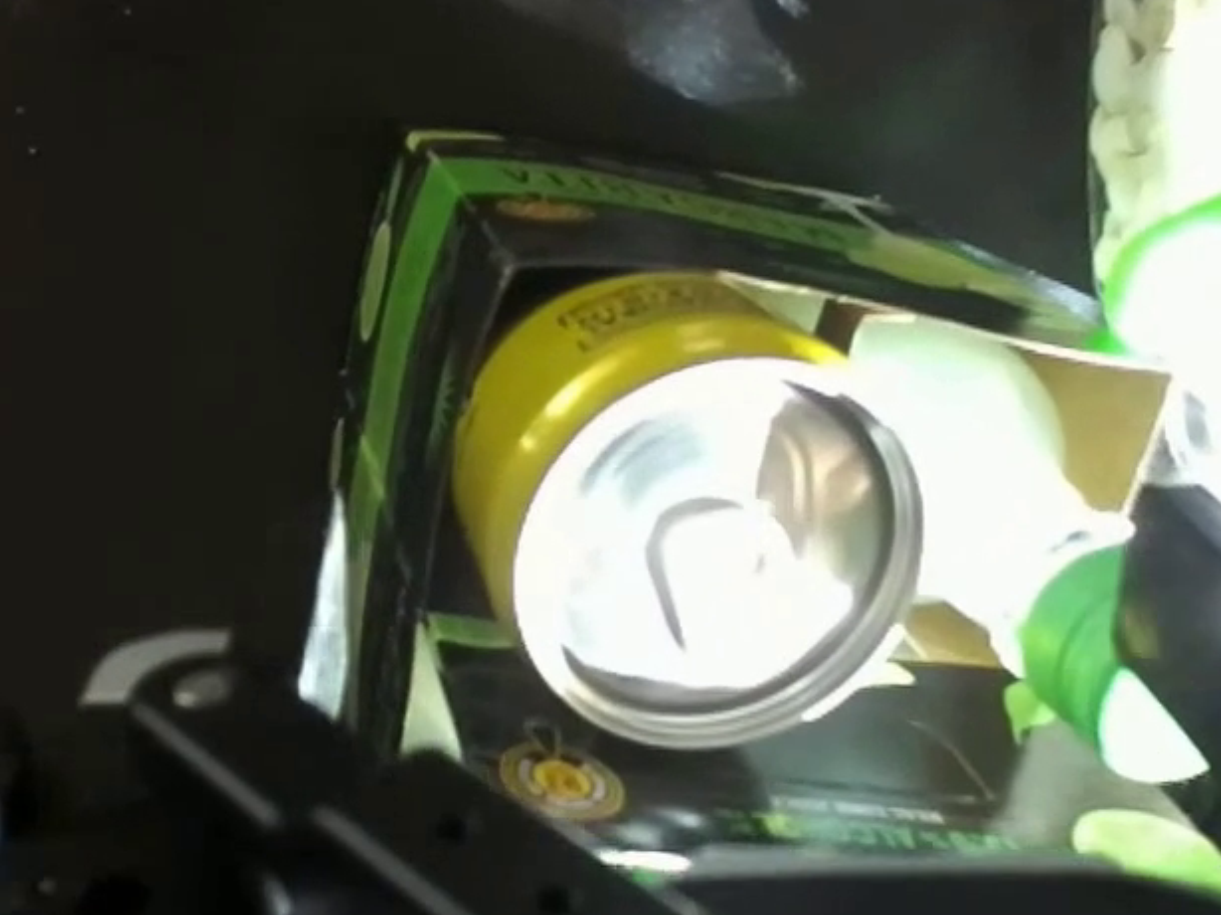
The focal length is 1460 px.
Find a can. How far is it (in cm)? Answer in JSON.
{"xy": [683, 482], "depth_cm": 18.0}
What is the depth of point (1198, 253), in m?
0.256
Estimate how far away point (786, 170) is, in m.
0.329
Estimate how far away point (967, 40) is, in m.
0.326
